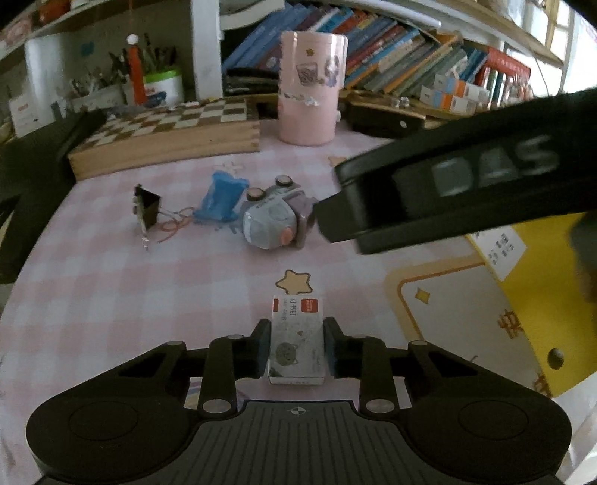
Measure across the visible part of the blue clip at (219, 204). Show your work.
Real size ≈ 4.6 cm
Edge pixels: (213, 223), (230, 174)
Size in the image = √((230 − 213)² + (223 − 174)²) = 52 px
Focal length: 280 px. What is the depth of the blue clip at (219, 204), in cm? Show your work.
Distance from the camera = focal length × real size / size in the image = 280 × 4.6 / 52 = 24.8 cm
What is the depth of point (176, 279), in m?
0.197
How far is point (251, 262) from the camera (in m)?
0.214
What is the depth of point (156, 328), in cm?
16.7
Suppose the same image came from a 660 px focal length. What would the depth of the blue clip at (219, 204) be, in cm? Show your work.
Distance from the camera = focal length × real size / size in the image = 660 × 4.6 / 52 = 58.4 cm
